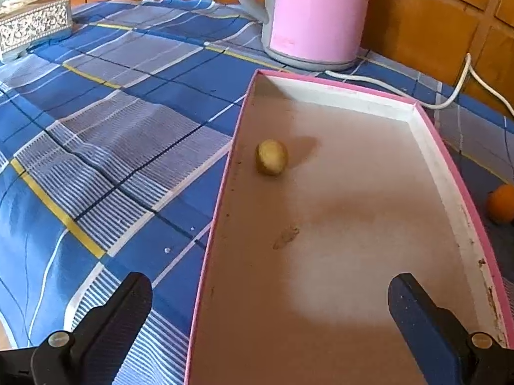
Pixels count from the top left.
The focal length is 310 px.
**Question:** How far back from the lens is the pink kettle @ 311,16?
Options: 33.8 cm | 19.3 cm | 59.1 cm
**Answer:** 33.8 cm

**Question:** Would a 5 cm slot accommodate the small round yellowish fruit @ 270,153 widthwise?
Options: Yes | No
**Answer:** Yes

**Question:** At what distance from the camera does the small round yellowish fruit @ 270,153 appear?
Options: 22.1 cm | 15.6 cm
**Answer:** 22.1 cm

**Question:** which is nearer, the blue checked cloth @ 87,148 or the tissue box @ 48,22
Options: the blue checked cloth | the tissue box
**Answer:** the blue checked cloth

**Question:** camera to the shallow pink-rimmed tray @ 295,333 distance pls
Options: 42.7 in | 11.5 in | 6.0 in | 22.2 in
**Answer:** 6.0 in

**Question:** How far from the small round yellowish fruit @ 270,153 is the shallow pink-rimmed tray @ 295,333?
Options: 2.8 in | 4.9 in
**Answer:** 4.9 in

